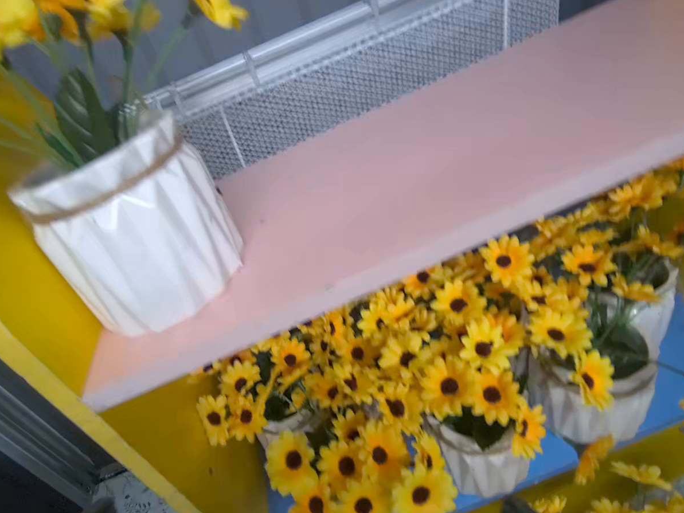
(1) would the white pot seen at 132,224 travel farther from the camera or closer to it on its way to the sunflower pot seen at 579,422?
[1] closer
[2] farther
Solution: [2] farther
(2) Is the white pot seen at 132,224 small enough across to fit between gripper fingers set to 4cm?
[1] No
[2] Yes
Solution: [1] No
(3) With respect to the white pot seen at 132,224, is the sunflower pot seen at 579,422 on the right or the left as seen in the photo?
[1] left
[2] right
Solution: [2] right
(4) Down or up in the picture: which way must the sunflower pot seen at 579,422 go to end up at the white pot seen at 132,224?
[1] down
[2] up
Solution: [2] up
